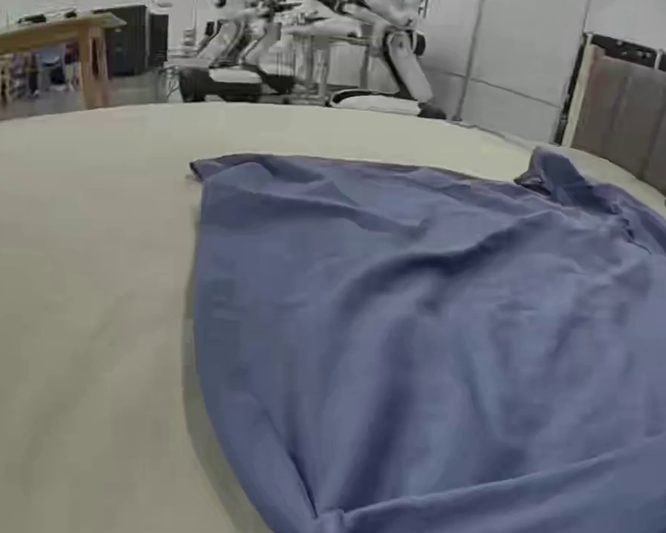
Q1. When you look at this photo, can you tell me which of the two, the surface at (449, 156) or the surface at (369, 10), is positioned farther away from the camera that took it?
a: the surface at (449, 156) b: the surface at (369, 10)
A1. b

Q2. How far from the camera would you say the surface at (243, 28) is?
a: 28.4 ft b: 6.9 ft c: 11.0 ft d: 17.7 ft
A2. c

Q3. What is the true 3D distance from the surface at (429, 13) to the surface at (55, 396)?
a: 29.1 ft b: 7.2 ft c: 14.4 ft
A3. c

Q4. What's the camera depth reading for the surface at (429, 13)?
a: 2.9 ft b: 7.4 ft c: 4.6 ft d: 11.9 ft
A4. d

Q5. Please tell me the depth of the surface at (289, 29) as seen from the camera.
a: 13.7 ft b: 23.6 ft
A5. a

Q6. For this image, is the surface at (55, 396) less than 0.9 ft away from the camera?
a: Yes b: No
A6. a

Q7. Can you tell how far the surface at (182, 463) is from the camera?
a: 0.2 ft b: 0.4 ft
A7. b

Q8. How far apart are the surface at (182, 463) and the surface at (449, 156) in real space, point to point?
a: 1.4 ft b: 2.1 ft
A8. b

